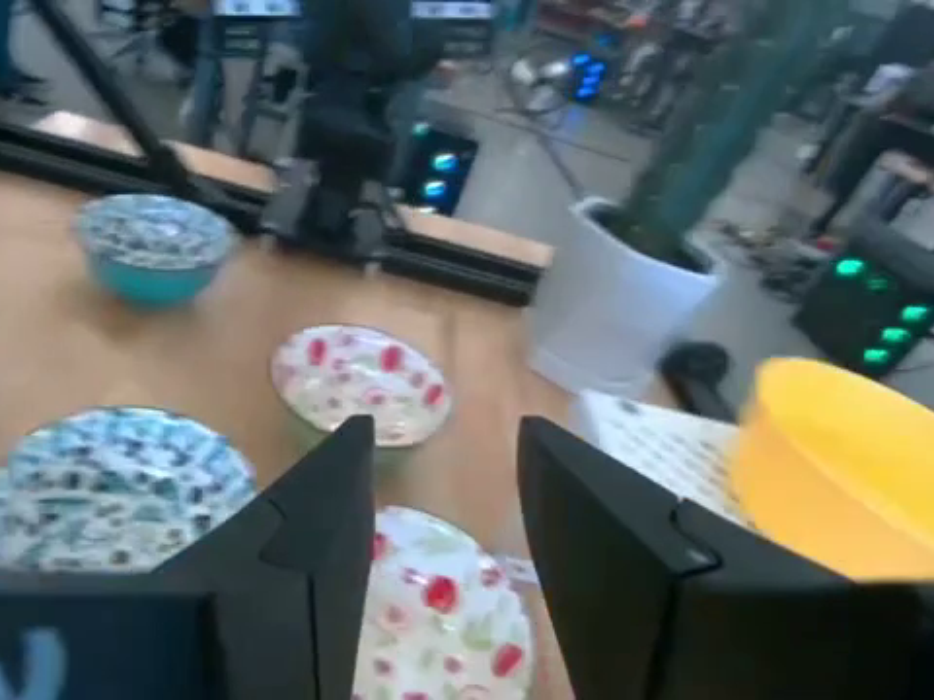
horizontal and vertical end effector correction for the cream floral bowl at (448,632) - Right by 26 mm, then down by 205 mm.
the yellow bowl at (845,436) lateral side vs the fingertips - Right.
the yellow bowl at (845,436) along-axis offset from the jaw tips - 181 mm.
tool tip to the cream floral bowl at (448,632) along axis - 173 mm.
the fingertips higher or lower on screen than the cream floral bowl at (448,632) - Higher.
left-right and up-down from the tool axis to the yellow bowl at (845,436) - Right by 218 mm, then down by 90 mm.
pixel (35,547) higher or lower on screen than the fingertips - Lower.
